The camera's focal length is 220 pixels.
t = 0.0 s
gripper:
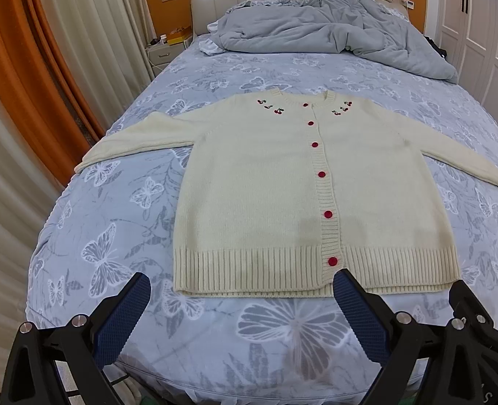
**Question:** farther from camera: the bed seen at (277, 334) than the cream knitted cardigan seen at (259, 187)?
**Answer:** No.

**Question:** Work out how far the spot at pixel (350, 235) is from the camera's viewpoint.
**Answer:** The camera is 30.3cm from the spot at pixel (350, 235).

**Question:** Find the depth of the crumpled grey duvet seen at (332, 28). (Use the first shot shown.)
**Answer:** The camera is 82.4cm from the crumpled grey duvet seen at (332, 28).

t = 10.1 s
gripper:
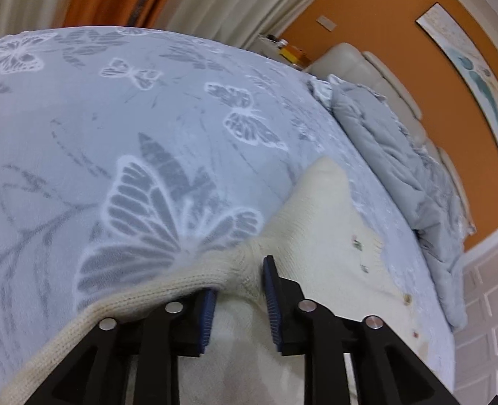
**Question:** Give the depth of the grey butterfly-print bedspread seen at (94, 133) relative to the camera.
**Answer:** Estimated at 11.7cm.

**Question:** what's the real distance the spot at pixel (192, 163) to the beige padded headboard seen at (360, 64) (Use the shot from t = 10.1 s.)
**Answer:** It comes to 158.3cm.

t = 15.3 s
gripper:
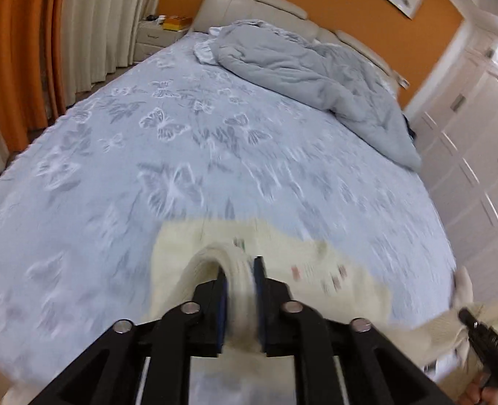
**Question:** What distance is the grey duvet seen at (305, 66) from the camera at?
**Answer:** Looks like 111.8cm.

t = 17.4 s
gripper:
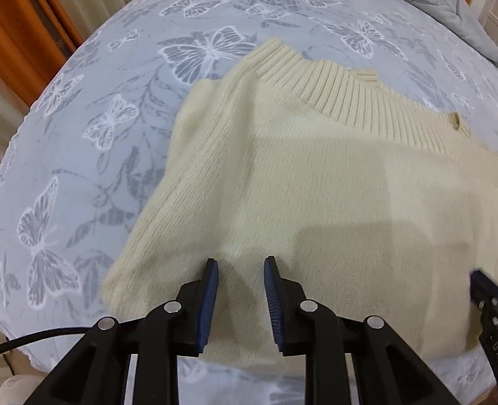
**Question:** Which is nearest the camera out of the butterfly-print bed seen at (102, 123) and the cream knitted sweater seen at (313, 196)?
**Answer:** The cream knitted sweater is the nearer one.

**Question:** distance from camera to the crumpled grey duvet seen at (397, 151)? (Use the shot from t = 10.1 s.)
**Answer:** That's 79.9cm.

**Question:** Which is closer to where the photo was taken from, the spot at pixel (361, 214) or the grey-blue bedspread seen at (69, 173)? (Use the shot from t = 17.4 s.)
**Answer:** Going with the spot at pixel (361, 214).

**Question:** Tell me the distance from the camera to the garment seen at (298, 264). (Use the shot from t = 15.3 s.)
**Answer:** It's roughly 42.5cm from the lens.

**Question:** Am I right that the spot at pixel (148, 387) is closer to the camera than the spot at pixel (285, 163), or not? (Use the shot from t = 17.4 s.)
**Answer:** Yes.

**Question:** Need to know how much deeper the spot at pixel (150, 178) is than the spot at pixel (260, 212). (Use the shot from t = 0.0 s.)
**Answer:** Roughly 7.9cm farther from the camera.

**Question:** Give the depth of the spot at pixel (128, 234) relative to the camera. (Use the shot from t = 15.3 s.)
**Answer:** 33.3cm or so.

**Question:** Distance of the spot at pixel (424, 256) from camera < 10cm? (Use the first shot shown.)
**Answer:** No.

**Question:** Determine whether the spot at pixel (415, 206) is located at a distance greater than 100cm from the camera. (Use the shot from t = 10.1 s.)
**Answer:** No.

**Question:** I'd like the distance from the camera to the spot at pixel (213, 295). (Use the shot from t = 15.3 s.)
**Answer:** I'd say 8.8cm.

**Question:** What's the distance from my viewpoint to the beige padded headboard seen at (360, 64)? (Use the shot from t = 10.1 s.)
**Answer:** Looks like 117.6cm.

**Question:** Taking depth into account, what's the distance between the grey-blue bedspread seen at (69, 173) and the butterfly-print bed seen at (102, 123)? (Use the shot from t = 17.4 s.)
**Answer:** roughly 6.5cm

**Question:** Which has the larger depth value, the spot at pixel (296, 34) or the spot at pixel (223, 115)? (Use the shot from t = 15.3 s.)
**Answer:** That would be the spot at pixel (296, 34).

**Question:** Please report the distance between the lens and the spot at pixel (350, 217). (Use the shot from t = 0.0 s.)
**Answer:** I'd estimate 32.1cm.

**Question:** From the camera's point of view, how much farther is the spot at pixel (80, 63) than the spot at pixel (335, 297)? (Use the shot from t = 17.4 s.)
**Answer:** 13.7cm behind.

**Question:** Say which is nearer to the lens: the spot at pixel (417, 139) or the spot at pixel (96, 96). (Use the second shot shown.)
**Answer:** It's the spot at pixel (96, 96).

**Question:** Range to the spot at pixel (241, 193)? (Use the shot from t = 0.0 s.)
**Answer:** Estimated at 38.1cm.

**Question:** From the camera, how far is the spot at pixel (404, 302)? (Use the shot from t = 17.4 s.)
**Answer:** Somewhere near 11.4cm.

